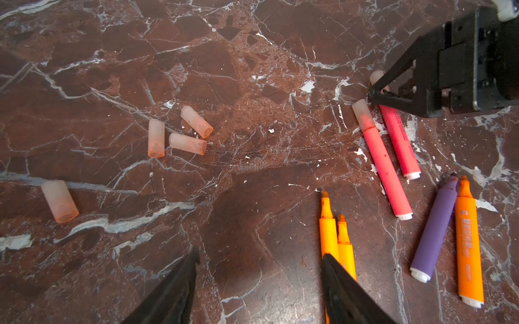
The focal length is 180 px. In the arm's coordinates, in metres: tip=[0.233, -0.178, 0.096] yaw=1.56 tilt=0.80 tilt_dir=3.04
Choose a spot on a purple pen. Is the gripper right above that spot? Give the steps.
Purple pen: at (435, 230)
Where the gripper would land: (248, 248)
Error right in the image ≈ 0.191 m
Error up in the image ≈ 0.014 m
Image right, in the arm's axes = (cos(yaw), sin(yaw)) = (cos(1.56), sin(1.56)) = (0.011, 1.000)
Image up, in the arm's axes = (-sin(yaw), cos(yaw)) = (-1.000, 0.011)
Move = error right × image right + error up × image up = 0.191 × (0.011, 1.000) + 0.014 × (-1.000, 0.011) = (-0.012, 0.191) m
Target = tip + move = (0.233, -0.178) + (-0.012, 0.191) = (0.221, 0.013) m
Distance to move = √((-0.012)² + 0.191²) = 0.191 m
Lined up (within 0.02 m)? 0.191 ≥ 0.02, so no
